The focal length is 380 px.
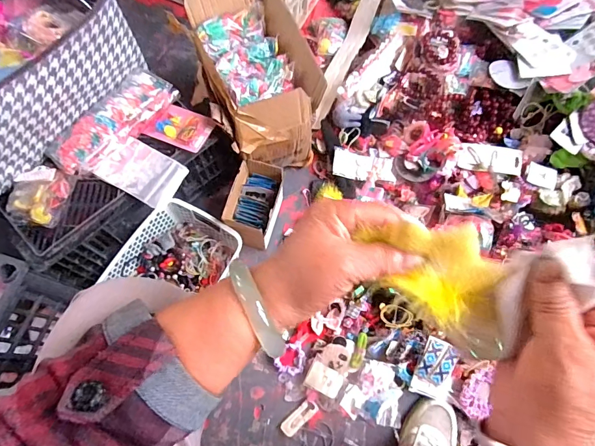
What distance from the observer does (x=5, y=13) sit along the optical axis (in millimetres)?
662

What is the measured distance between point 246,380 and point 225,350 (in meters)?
0.551

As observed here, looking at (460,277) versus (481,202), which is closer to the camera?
(460,277)

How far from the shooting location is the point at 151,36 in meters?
1.035

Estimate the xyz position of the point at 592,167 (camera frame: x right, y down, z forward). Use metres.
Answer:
(0.646, -0.120, 0.831)

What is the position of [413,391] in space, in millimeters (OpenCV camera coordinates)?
(216, 315, 695)

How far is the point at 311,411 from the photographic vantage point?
706mm

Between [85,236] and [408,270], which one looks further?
[85,236]

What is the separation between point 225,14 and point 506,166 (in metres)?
0.668

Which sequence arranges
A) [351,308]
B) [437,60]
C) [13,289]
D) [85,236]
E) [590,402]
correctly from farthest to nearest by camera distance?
[437,60] → [351,308] → [85,236] → [13,289] → [590,402]

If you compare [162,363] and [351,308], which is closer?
[162,363]

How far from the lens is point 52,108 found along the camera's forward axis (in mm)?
610

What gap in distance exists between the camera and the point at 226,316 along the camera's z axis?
0.241m

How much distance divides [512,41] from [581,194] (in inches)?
14.89

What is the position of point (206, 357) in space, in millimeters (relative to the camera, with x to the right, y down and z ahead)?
(-58, 86, 239)

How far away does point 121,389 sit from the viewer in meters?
0.224

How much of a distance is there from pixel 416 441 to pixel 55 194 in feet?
2.449

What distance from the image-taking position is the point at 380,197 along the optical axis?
2.824 ft

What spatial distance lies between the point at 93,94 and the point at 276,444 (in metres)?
0.709

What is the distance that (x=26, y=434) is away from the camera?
221 mm

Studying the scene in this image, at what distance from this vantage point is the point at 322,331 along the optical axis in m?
0.771

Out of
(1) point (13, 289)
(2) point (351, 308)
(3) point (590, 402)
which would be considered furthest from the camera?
(2) point (351, 308)

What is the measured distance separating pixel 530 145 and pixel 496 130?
0.263 ft
